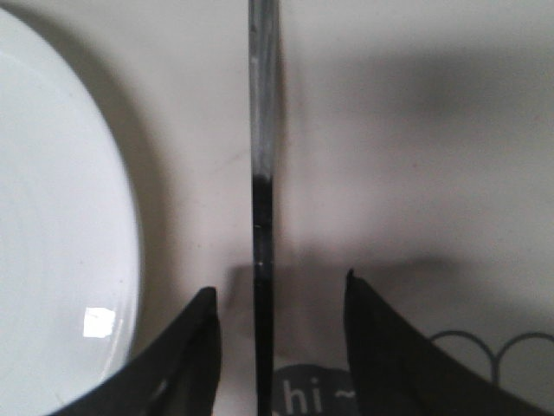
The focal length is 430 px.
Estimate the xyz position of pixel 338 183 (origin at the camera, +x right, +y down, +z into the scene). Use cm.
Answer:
(2.0, -0.5, 13.4)

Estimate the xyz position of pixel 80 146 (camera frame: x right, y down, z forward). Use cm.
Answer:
(-6.1, -1.6, 13.6)

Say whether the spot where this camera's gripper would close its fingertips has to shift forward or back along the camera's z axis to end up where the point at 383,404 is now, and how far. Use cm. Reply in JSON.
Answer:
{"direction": "back", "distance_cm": 3.7}

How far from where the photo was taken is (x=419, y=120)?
13.1 cm

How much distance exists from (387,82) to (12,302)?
0.469 feet

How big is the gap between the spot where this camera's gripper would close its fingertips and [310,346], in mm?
22

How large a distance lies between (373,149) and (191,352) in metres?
0.082

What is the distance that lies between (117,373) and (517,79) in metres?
0.131

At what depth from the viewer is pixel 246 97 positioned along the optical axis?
0.140m

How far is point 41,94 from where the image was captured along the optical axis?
138 mm

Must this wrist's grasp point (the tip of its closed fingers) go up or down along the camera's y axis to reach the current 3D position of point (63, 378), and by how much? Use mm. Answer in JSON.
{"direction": "down", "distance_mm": 27}

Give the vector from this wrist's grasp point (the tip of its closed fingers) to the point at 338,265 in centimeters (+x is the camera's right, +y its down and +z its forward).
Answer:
(1.7, -1.1, 1.6)

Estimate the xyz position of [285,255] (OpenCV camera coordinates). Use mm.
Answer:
(3, 18, 135)

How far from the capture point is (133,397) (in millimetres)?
67

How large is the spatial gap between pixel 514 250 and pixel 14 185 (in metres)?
0.162

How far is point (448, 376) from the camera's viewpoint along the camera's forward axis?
0.070 meters

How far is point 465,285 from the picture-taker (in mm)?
126

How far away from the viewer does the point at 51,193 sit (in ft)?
0.474

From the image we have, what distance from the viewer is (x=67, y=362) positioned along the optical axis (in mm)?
140

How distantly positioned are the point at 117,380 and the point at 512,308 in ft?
0.354

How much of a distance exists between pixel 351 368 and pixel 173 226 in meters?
0.071

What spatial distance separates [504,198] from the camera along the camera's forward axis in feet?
0.414
